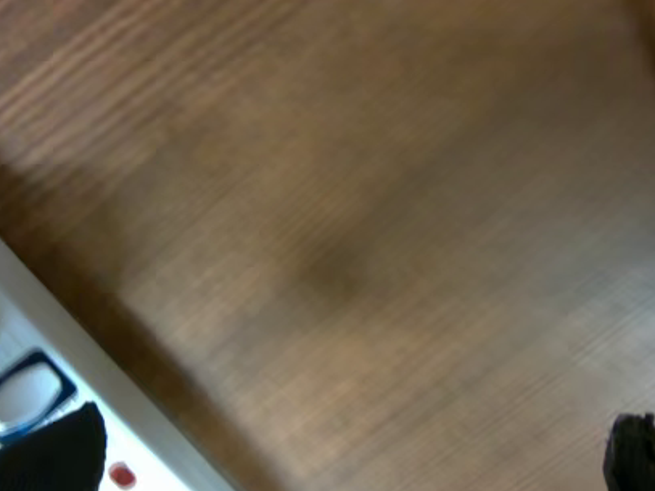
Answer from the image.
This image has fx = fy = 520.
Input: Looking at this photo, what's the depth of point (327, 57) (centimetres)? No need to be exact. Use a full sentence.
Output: In camera coordinates, point (327, 57) has a depth of 14 cm.
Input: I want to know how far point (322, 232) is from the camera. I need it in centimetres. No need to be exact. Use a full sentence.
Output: Seen from the camera, point (322, 232) lies at a depth of 15 cm.
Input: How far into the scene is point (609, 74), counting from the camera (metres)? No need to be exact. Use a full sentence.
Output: Point (609, 74) has a depth from the camera of 0.14 m.
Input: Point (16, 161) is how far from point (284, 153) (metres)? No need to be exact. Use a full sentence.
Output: Measured in 3D, the distance from point (284, 153) to point (16, 161) is 0.07 m.
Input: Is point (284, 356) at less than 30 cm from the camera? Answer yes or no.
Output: yes
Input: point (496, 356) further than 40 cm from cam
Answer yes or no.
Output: no
